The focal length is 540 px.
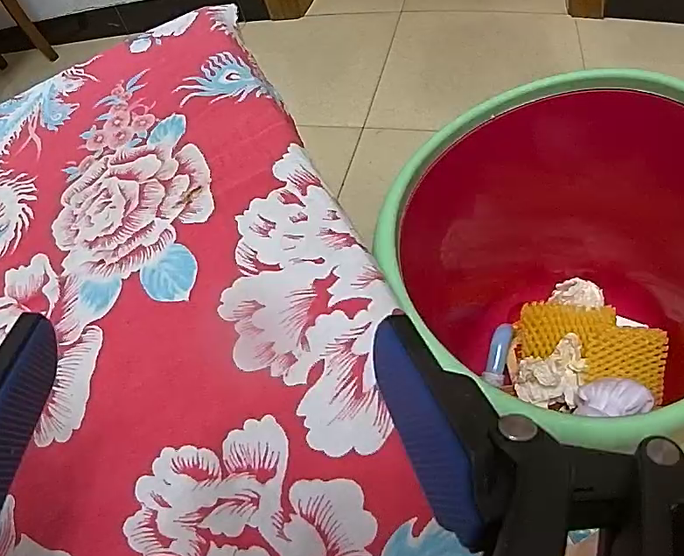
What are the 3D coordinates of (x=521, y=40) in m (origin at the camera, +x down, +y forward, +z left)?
(-0.555, 1.198, -0.474)

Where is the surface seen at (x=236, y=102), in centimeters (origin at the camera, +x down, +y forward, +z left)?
(-12.0, 35.2, 7.1)

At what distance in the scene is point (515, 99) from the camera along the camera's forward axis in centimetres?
34.2

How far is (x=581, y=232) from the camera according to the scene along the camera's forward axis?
427 millimetres

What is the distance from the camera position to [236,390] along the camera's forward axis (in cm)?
22.9

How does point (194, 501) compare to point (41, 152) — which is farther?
point (41, 152)

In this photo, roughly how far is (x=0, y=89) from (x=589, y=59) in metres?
2.00

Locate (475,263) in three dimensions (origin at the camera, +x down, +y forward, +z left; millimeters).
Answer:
(-9, 433, -110)

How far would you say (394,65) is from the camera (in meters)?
1.24

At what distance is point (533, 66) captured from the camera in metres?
1.14

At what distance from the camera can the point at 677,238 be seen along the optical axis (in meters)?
0.36

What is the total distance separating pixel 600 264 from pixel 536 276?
0.06 metres

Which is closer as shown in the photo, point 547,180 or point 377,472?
point 377,472

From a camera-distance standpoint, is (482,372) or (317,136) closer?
(482,372)

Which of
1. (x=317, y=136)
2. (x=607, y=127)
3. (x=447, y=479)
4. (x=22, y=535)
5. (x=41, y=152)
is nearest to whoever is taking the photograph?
(x=447, y=479)

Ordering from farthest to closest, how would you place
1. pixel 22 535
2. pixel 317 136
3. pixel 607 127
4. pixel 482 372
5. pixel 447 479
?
pixel 317 136 > pixel 482 372 > pixel 607 127 > pixel 22 535 > pixel 447 479

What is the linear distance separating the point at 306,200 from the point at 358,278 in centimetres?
6.0

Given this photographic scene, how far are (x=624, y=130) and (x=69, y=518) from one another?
1.312ft

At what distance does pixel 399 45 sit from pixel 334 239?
3.858 feet

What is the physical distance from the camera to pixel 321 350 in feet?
0.77

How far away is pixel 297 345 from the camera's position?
0.779 feet

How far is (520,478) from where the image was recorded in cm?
7.5

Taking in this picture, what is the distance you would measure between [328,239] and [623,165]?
9.58 inches
